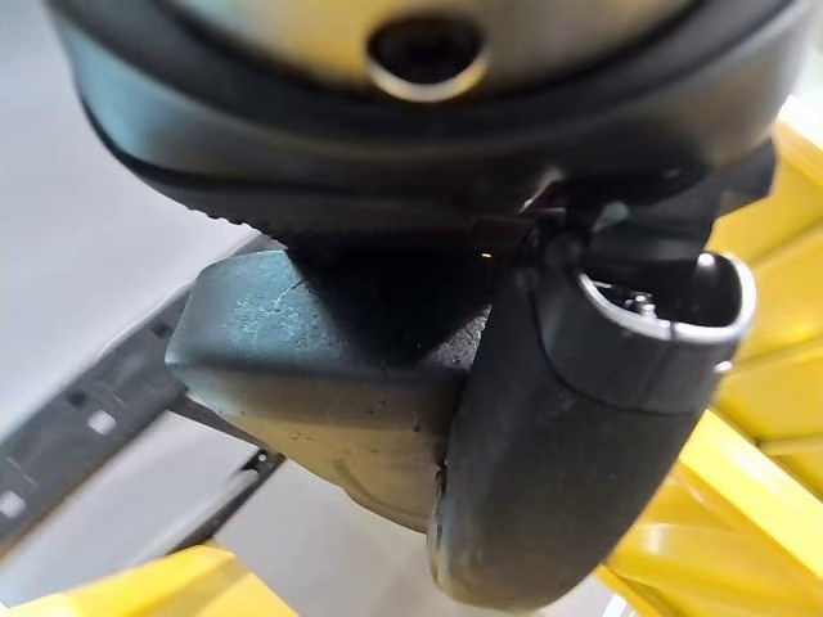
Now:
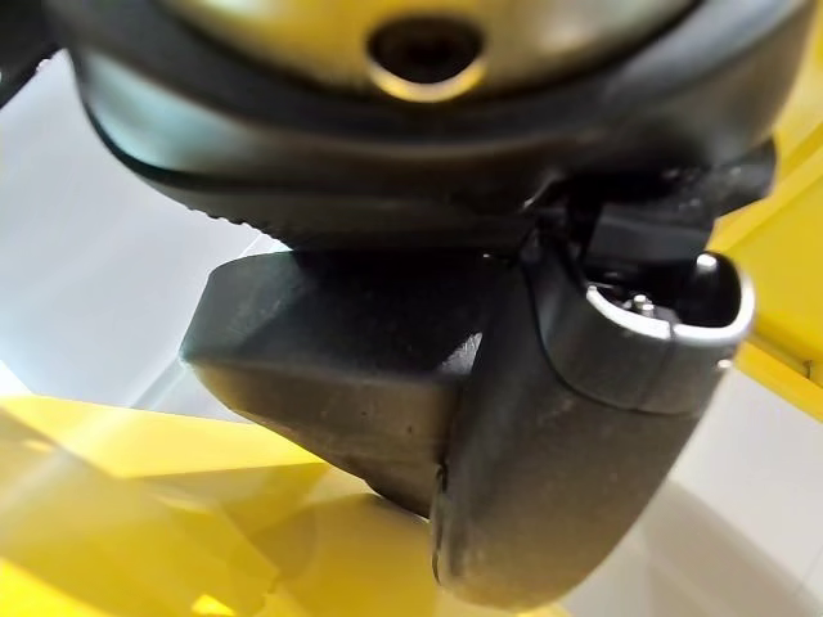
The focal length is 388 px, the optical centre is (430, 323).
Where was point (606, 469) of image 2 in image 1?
on the gripper
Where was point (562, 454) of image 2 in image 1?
on the gripper
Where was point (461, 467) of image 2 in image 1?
on the gripper
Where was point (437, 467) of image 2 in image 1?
on the gripper
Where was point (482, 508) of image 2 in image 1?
on the gripper
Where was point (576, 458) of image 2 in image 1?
on the gripper
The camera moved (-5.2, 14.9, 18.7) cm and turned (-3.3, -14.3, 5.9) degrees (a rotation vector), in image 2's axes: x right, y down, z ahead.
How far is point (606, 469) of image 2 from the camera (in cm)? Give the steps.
In image 1: it moves with the camera, so can't triangulate
Depth by eye ≈ 6.5 cm
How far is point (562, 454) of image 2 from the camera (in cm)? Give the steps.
In image 1: it moves with the camera, so can't triangulate
Depth by eye ≈ 6.4 cm
